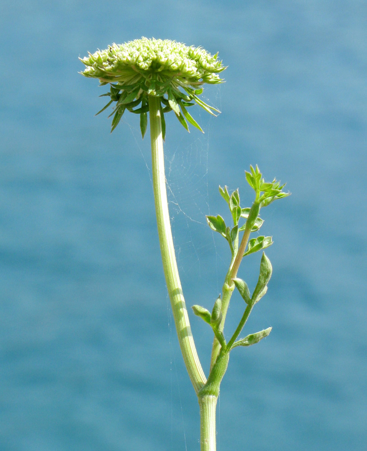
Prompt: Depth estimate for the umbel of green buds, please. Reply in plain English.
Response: That's 10.9 in.

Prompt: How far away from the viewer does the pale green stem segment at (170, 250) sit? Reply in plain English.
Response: About 10.1 in from the camera.

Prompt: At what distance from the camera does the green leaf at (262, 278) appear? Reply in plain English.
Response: 9.4 in.

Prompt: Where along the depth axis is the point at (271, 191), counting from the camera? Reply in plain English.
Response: I'd estimate 9.7 in.

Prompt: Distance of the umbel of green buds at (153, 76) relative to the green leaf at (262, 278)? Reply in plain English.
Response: Just about 3.5 in.

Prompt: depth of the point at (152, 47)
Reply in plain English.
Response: 10.8 in, roughly.

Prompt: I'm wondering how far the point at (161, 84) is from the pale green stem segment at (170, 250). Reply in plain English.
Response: About 2.5 in, straight-line.

